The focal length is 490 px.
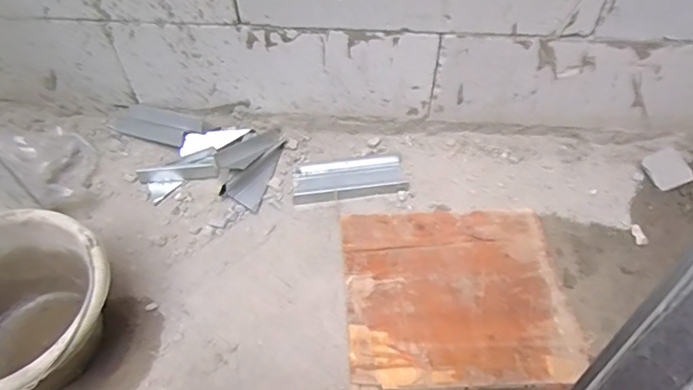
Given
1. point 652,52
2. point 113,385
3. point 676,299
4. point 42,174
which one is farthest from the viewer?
point 42,174

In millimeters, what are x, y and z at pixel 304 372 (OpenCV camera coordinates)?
(-62, 259, 729)

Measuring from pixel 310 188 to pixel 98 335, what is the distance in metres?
0.42

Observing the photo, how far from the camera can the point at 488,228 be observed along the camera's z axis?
86.1cm

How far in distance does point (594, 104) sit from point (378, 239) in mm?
496

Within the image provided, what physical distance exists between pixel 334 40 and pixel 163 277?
19.76 inches

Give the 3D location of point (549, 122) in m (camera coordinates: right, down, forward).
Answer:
(0.409, -0.147, 0.979)

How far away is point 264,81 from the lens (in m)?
0.96

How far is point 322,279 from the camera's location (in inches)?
32.20

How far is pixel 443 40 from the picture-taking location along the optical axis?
0.85 m

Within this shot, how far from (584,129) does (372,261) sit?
52.4 cm

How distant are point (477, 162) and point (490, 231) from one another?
182mm

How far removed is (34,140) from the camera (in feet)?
3.35

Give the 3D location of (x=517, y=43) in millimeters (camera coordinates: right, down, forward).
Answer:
(297, -262, 840)

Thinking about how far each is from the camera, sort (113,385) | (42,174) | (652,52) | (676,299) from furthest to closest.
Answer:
(42,174) → (652,52) → (113,385) → (676,299)

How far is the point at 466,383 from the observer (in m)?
0.70

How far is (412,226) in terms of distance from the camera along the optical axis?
870mm

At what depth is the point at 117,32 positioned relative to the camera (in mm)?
875

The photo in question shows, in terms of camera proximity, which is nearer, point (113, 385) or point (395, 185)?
point (113, 385)

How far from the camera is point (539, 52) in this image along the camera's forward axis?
0.85 m

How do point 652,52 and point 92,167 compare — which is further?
point 92,167

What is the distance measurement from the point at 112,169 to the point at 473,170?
717 mm
